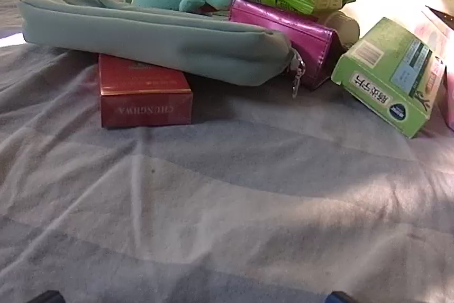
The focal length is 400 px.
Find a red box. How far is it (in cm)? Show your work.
Position in the image: (139, 95)
Edges: (100, 91), (188, 87)
Span in the image = sqrt((188 - 100)^2 + (91 - 87)^2) = 88 px
Real span: about 5.3 cm
Distance from the camera = focal length * real span / span in the image = 400 * 5.3 / 88 = 24.1 cm
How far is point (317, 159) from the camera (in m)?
0.229
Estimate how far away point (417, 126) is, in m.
0.256
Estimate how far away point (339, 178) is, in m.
0.218
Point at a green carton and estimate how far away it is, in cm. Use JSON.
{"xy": [389, 68], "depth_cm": 26.5}
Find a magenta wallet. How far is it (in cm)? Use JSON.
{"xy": [315, 42], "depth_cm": 27.9}
